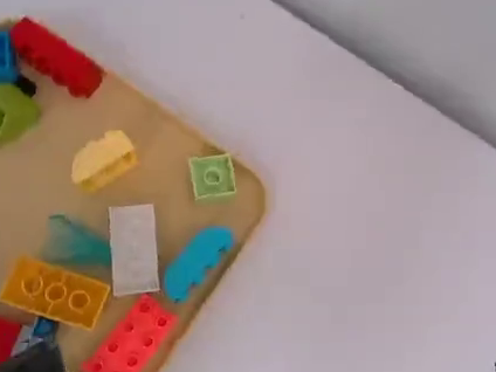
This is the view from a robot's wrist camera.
Query: Work out how far the pale green brick seen at (x=210, y=178) is from the long red brick seen at (x=58, y=55). I need it in inches. Round it.
Result: Close to 6 inches.
Query: Quick one: is the curved yellow brick seen at (x=104, y=160) under 0.8 inches wide?
Result: No
Query: 0.5 inches of clearance, enough for the pale green brick seen at (x=210, y=178)?
Result: No
Query: how far away is the long red brick seen at (x=58, y=55) from the camera in this shot
I need it in inches. Round it.
Result: Around 13 inches.
